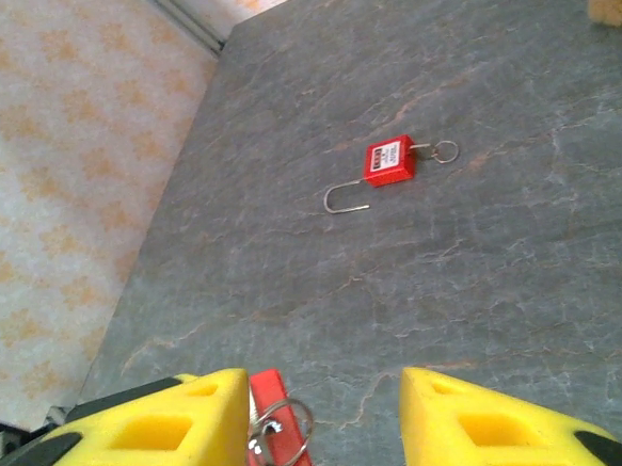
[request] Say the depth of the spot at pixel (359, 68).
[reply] About 0.505 meters.
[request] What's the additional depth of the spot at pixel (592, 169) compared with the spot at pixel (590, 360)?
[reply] About 0.040 meters.
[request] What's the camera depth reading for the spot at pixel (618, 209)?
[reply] About 0.270 meters.
